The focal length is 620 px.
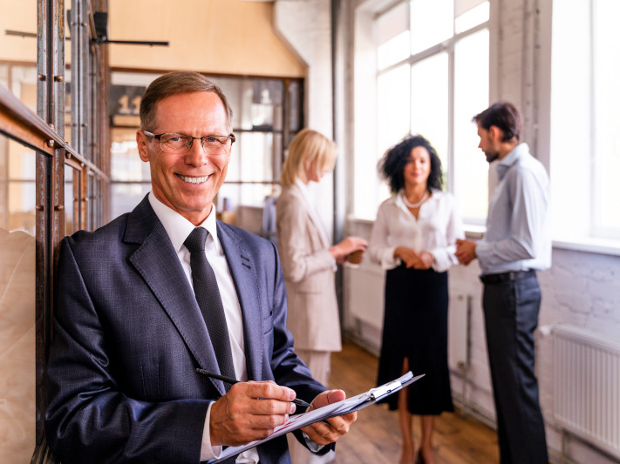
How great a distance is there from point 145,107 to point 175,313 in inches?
17.6

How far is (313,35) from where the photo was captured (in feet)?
21.0

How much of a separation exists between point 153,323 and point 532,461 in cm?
232

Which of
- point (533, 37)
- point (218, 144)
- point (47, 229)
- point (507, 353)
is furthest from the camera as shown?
point (533, 37)

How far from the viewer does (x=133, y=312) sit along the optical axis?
1139 millimetres

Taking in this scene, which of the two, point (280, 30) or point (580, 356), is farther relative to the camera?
point (280, 30)

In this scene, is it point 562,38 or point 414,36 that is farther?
point 414,36

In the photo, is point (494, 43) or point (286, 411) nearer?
point (286, 411)

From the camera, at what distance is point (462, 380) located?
4.27 metres

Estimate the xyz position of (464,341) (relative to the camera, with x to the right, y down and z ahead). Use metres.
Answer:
(1.03, 0.73, 4.16)

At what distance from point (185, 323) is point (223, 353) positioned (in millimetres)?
109

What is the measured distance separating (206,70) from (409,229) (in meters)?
3.47

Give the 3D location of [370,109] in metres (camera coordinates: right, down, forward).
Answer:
(0.62, -1.27, 6.43)

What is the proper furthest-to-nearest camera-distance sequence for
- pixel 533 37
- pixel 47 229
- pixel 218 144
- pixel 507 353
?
pixel 533 37
pixel 507 353
pixel 218 144
pixel 47 229

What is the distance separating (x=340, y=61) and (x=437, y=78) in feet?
5.09

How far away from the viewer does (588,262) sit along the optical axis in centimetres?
309

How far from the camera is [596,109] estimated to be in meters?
3.39

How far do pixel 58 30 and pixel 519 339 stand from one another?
7.89ft

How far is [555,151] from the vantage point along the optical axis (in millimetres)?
3352

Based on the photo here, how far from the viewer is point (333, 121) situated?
254 inches

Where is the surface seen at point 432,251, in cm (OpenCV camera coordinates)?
(67, 10, 339)

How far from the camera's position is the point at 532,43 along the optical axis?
346 cm

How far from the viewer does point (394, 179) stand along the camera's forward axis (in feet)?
12.5
